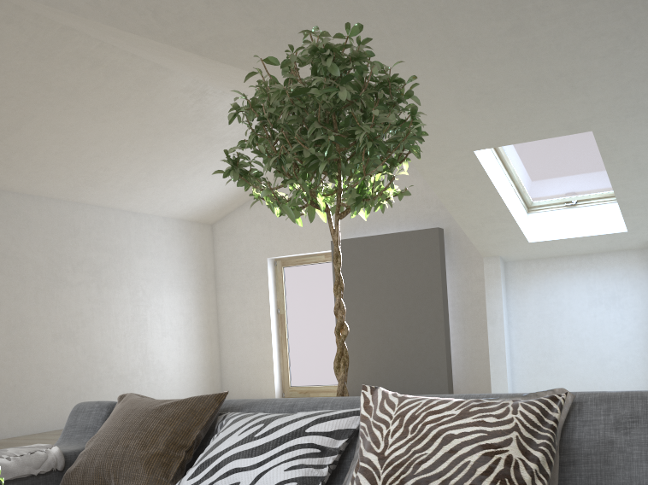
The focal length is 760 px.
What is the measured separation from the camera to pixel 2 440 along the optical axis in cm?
832

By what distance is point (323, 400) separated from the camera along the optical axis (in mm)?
2378

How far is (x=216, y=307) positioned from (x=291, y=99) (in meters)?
9.49

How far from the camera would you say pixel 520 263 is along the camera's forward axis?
8689 mm

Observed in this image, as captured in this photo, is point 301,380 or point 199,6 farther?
point 301,380

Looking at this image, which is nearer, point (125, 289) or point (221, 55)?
point (221, 55)

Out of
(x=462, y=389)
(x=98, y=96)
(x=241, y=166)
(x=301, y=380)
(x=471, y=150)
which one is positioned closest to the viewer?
(x=241, y=166)

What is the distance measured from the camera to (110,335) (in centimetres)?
998

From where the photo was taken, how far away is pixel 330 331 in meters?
11.1

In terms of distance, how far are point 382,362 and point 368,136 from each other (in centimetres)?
772

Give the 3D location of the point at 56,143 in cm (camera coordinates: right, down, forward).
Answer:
(-282, -103, 849)

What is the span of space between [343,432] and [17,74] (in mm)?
6179

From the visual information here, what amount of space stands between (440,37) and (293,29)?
3.55ft

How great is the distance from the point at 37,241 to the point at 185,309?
2.62m

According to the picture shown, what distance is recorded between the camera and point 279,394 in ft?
37.2

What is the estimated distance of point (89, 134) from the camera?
857cm

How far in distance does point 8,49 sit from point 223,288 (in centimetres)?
558

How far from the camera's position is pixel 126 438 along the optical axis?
94.9 inches

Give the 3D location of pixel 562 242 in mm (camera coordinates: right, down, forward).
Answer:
(2605, -3, 8165)

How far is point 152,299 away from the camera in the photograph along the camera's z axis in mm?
10728

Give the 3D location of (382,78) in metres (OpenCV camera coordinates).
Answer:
(0.23, -0.62, 2.96)

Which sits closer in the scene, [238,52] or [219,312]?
[238,52]

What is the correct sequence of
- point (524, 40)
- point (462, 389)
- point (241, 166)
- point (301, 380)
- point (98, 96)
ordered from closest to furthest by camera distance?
point (241, 166)
point (524, 40)
point (98, 96)
point (462, 389)
point (301, 380)
